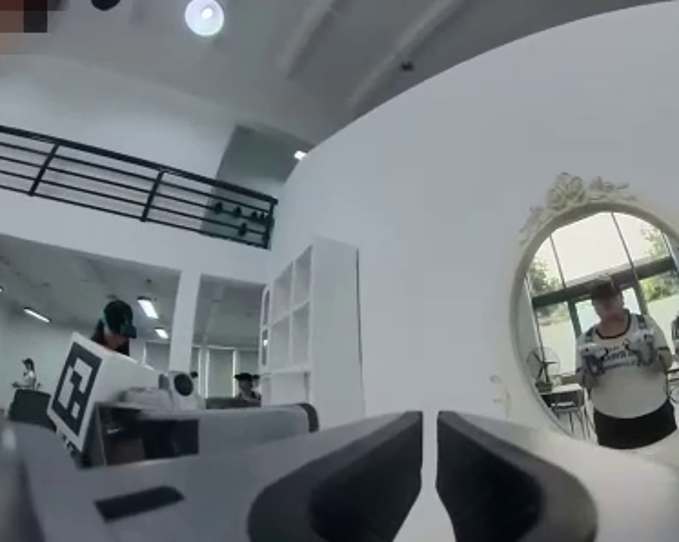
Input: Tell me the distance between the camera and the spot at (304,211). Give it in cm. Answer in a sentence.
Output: The spot at (304,211) appears at a camera distance of 256.6 cm.
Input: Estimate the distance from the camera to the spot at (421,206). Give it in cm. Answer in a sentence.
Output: The camera is separated from the spot at (421,206) by 102.8 cm.
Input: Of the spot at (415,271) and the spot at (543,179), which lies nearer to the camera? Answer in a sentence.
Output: Measured from the camera, the closer of the spot at (415,271) and the spot at (543,179) is the spot at (543,179).
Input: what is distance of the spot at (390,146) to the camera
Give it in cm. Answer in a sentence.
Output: The depth of the spot at (390,146) is 137.4 cm.
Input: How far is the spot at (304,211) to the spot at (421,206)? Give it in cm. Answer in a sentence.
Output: A straight line from the spot at (304,211) to the spot at (421,206) would be 168.8 cm long.
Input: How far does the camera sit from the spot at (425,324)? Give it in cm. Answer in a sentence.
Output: The camera sees the spot at (425,324) at a depth of 88.8 cm.
